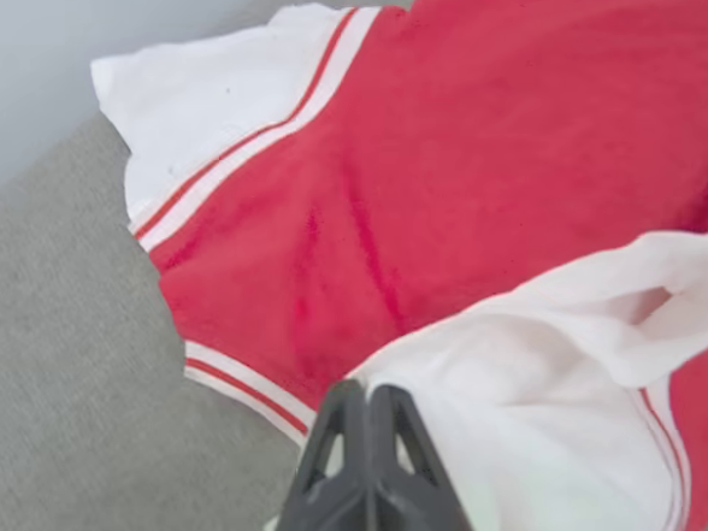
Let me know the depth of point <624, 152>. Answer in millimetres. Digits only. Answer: 271
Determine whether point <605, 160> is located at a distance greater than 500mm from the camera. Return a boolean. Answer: False
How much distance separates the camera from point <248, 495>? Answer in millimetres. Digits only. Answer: 245
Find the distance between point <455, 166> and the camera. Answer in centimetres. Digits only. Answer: 28.0
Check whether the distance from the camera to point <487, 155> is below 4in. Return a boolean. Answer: False
